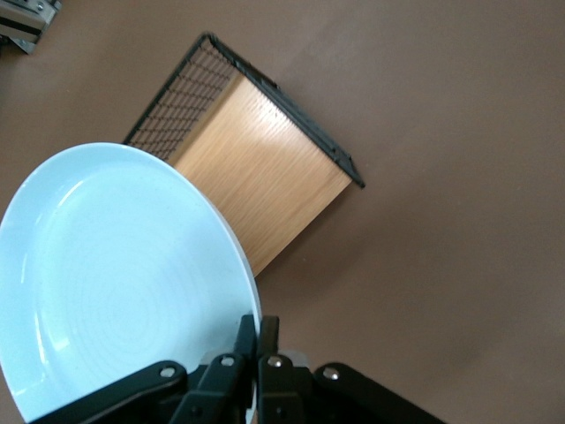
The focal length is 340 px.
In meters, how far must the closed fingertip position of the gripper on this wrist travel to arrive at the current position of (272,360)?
0.048

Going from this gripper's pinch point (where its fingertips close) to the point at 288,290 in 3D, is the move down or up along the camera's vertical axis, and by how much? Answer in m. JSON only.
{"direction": "down", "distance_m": 0.063}

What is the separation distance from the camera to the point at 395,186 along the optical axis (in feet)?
1.590

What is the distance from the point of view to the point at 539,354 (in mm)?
513

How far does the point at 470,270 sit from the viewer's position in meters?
0.497

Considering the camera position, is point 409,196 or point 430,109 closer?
point 430,109

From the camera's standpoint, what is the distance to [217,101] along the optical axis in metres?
0.337

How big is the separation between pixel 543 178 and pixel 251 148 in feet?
1.300

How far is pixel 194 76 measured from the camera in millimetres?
488

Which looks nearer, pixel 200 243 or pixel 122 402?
pixel 122 402

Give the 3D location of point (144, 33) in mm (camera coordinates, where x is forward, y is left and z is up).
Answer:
(484, 201, 258)

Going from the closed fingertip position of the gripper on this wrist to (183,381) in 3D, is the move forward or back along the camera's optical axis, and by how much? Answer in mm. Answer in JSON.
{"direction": "back", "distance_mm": 54}

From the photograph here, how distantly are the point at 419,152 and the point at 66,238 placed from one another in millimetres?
426

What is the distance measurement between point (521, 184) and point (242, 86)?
15.49 inches

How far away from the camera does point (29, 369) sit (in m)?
0.200

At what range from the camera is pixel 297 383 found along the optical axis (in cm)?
11.1

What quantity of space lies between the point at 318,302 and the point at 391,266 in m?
0.128

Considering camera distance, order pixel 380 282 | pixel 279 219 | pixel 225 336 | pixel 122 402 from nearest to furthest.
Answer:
pixel 122 402 → pixel 225 336 → pixel 279 219 → pixel 380 282

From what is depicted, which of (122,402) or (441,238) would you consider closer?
(122,402)

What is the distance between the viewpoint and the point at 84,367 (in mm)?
202

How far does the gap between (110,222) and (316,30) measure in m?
0.388

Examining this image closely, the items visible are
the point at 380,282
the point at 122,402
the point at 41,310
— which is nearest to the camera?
the point at 122,402

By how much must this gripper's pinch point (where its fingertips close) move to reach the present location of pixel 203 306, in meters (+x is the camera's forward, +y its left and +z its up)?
(0.012, 0.031, 0.012)

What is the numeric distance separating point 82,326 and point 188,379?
12.5 cm

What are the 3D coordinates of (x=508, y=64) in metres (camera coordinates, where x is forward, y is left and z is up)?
(0.426, -0.283, 0.188)

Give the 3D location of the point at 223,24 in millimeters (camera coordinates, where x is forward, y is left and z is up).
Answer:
(466, 84, 259)

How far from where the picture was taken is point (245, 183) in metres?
0.352
